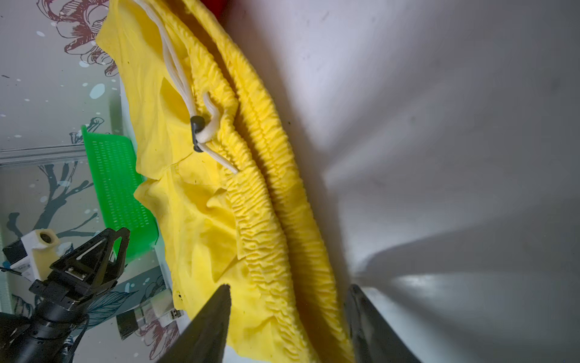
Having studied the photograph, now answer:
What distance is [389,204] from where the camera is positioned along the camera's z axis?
8.4 cm

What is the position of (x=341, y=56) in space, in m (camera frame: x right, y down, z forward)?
(0.022, -0.048, 0.085)

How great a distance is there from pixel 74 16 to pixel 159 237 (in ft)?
1.650

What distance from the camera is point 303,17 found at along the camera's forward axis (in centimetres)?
9.4

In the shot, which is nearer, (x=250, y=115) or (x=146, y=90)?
(x=250, y=115)

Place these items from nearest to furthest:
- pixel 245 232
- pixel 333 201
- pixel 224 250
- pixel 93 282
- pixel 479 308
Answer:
pixel 479 308
pixel 333 201
pixel 245 232
pixel 224 250
pixel 93 282

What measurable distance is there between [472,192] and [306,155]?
0.069 m

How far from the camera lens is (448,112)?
6.4cm

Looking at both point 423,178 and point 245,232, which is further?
point 245,232

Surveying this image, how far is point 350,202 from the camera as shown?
97 millimetres

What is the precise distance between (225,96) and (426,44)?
0.323 ft

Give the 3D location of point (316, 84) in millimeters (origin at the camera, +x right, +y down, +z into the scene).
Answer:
(13, -42, 97)

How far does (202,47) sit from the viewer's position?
12.4 centimetres

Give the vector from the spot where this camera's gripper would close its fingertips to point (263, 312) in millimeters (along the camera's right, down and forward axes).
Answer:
(-16, 34, 43)

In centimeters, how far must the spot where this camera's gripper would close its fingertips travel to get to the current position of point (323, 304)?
2.9

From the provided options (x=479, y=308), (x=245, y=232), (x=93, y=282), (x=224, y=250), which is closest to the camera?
(x=479, y=308)

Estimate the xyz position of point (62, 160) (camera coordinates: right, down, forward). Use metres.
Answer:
(-0.790, -0.058, 0.707)

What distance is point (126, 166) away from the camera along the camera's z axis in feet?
1.841

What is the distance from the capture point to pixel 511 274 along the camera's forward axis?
0.201 feet

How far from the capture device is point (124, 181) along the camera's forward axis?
542 mm

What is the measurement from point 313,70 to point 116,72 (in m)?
0.713

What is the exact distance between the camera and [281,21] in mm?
104

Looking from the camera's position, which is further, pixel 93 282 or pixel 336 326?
pixel 93 282

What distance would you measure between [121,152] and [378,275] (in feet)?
2.312

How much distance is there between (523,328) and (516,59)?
0.073 meters

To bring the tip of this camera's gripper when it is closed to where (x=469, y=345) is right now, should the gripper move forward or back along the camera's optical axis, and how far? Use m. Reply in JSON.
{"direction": "back", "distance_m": 0.021}

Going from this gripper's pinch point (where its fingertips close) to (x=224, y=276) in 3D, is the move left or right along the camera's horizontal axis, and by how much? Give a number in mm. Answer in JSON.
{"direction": "left", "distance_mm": 53}
